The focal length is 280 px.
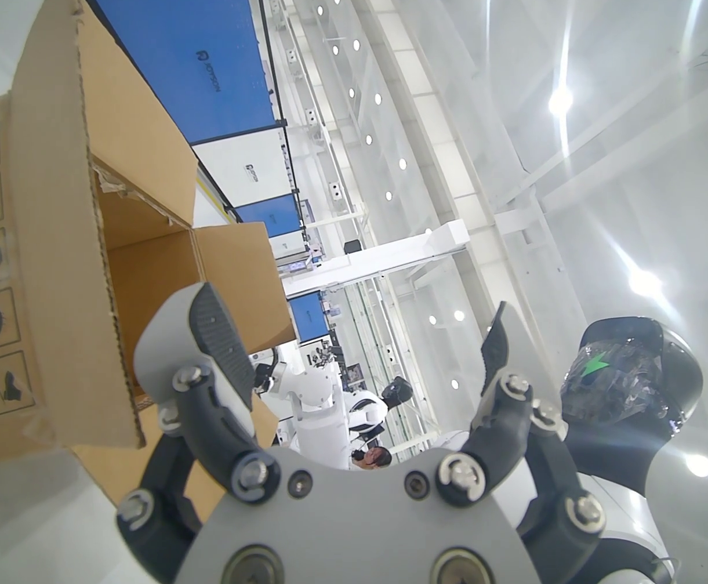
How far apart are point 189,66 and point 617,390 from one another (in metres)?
3.005

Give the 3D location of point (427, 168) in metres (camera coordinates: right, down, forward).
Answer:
(1.381, -2.321, 5.122)

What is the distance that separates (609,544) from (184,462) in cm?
45.3

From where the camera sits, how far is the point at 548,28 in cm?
300.8

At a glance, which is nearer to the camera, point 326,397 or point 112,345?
point 112,345

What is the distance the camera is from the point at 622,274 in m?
3.186

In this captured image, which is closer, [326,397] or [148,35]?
[326,397]

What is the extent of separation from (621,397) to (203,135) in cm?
344.0

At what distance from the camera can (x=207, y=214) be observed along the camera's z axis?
3.242m

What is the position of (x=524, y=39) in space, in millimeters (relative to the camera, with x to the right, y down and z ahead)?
(2227, -3328, 3295)

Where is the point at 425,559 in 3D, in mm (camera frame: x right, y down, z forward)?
(13, 49, 48)

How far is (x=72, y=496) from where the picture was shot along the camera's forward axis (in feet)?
0.950

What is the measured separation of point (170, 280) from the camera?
1.453 ft

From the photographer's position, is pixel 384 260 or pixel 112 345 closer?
pixel 112 345

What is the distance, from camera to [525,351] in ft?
0.298

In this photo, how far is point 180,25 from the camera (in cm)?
174.1

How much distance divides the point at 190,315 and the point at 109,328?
0.126 ft

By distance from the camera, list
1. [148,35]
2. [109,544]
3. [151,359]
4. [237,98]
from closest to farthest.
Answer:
1. [151,359]
2. [109,544]
3. [148,35]
4. [237,98]

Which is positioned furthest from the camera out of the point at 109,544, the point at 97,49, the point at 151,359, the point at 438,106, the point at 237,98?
the point at 438,106

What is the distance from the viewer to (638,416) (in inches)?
14.41

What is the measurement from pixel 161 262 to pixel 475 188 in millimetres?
5149

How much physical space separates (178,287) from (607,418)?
0.689 m

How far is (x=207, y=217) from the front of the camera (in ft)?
10.555
